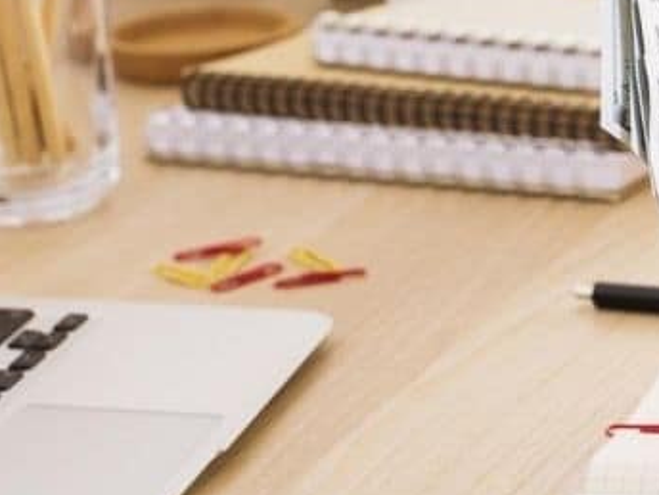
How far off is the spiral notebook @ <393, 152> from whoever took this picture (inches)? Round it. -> 50 inches
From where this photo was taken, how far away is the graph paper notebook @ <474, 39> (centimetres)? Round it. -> 128 centimetres
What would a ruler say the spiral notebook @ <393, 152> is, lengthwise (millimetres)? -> 198 millimetres
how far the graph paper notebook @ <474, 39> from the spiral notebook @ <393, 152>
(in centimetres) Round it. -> 6 centimetres
